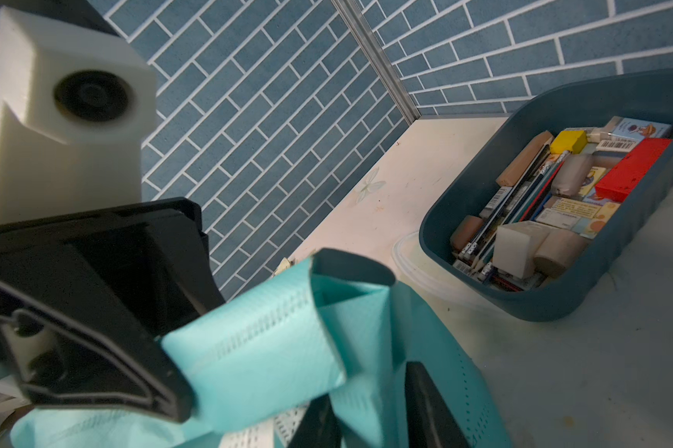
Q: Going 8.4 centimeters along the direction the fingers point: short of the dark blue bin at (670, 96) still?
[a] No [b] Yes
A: b
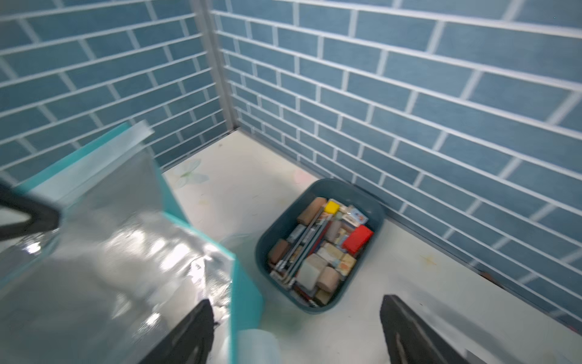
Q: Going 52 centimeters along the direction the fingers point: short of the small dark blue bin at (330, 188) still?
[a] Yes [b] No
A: b
